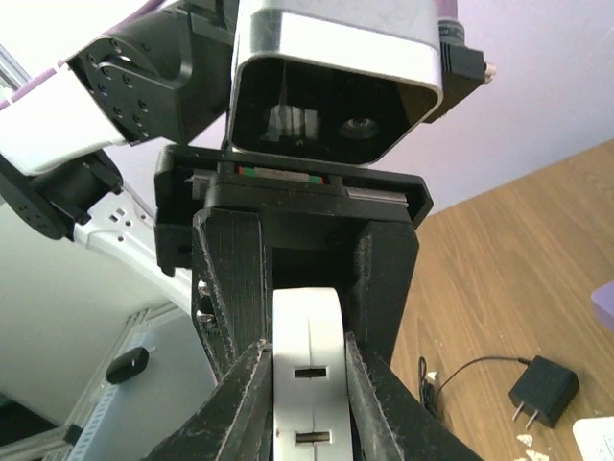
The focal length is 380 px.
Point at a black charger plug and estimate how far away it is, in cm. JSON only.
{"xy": [542, 394], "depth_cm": 32.1}
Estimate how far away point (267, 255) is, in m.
0.11
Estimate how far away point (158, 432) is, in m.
0.58
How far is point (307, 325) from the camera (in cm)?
9.1
